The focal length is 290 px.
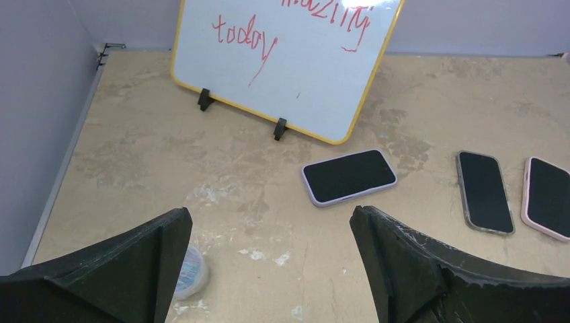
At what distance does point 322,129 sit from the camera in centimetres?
48.2

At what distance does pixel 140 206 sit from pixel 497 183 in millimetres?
582

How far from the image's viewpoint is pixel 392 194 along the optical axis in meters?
0.471

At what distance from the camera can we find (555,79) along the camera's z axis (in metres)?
0.688

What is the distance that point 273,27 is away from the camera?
0.458 metres

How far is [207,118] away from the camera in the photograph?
1.710 ft

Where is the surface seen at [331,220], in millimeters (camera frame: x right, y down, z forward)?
(63, 85, 438)

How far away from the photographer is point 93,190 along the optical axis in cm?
42.7

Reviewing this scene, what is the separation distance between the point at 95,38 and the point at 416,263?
745 mm

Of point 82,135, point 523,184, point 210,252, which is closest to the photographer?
point 210,252

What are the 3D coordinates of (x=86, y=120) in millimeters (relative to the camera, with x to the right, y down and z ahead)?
(-350, -76, 492)

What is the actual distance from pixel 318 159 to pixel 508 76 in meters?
0.543

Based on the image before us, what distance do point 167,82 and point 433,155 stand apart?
52.2 cm

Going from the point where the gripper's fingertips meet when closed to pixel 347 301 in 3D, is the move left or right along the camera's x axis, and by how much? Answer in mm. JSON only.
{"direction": "right", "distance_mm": 84}

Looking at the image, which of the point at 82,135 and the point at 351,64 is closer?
the point at 351,64

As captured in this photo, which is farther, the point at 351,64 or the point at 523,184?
the point at 523,184

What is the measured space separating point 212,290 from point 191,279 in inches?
2.16

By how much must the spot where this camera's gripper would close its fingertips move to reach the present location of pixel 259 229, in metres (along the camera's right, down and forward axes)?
(-0.035, 0.070, 0.271)

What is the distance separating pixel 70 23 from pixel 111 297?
64.1cm

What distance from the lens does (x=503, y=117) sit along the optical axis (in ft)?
1.960

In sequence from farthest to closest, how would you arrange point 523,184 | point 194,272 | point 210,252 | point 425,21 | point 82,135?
point 425,21, point 523,184, point 82,135, point 210,252, point 194,272

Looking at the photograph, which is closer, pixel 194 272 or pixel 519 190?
pixel 194 272

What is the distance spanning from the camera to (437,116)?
58.1cm

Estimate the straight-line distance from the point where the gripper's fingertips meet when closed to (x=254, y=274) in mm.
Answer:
269

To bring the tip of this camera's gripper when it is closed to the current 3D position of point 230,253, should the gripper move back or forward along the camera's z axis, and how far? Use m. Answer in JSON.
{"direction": "forward", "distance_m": 0.249}

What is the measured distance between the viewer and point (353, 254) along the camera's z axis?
412 millimetres

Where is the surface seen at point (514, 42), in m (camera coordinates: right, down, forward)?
(0.568, -0.308, 0.720)
